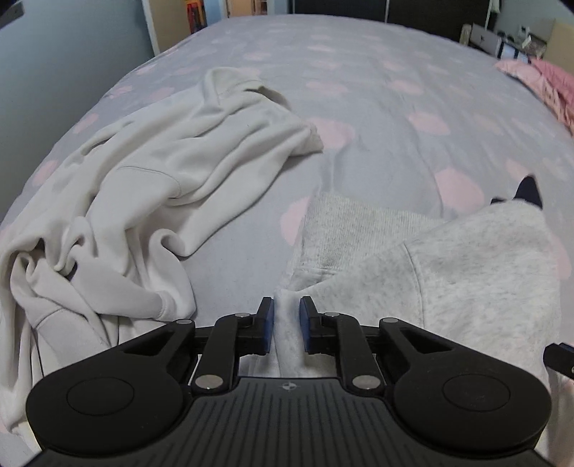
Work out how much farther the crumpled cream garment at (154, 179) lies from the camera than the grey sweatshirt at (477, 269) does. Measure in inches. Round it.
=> 3
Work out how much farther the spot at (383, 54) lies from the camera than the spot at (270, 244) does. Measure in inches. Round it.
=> 13
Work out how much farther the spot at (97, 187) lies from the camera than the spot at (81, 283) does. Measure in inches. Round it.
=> 3
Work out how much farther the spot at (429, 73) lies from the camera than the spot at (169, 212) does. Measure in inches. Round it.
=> 11
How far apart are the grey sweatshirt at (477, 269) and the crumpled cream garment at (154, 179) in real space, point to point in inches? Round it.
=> 10
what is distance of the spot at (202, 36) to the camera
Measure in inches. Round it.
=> 29
